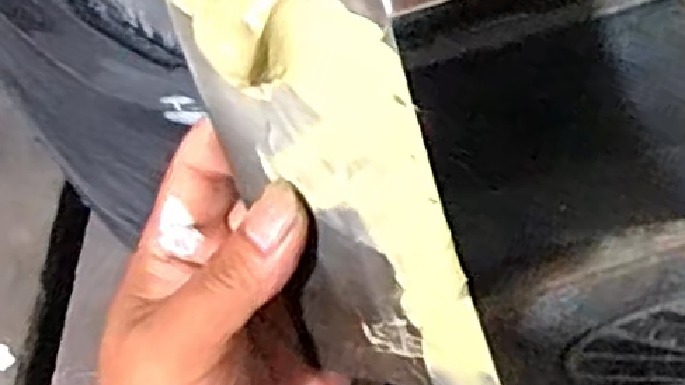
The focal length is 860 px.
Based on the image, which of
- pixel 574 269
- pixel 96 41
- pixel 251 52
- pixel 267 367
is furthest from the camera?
pixel 574 269

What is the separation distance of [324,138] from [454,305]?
0.185 ft

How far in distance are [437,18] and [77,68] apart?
219mm

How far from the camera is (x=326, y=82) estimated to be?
224 millimetres

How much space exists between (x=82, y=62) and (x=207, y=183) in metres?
0.22

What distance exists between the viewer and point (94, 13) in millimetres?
440

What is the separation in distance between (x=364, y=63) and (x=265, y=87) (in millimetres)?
38

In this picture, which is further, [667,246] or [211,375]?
[667,246]

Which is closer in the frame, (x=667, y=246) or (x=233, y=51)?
(x=233, y=51)

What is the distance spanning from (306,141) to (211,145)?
0.04 metres

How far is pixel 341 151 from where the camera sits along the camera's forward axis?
9.06 inches

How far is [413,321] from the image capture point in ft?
0.81

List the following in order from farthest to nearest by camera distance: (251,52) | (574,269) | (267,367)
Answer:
(574,269), (267,367), (251,52)

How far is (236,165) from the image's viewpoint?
261 millimetres

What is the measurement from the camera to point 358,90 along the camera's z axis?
0.22 m

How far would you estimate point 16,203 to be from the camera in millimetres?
1052

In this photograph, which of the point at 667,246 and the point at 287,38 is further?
the point at 667,246

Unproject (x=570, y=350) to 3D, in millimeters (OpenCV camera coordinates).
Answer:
(174, 121, 667)

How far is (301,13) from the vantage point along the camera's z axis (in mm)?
216

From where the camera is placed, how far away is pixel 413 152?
21.5 centimetres

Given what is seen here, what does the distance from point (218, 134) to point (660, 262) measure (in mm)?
313

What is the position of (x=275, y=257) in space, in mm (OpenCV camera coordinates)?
(-19, 19, 247)

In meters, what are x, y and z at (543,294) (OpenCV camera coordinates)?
(0.127, 0.064, 0.548)
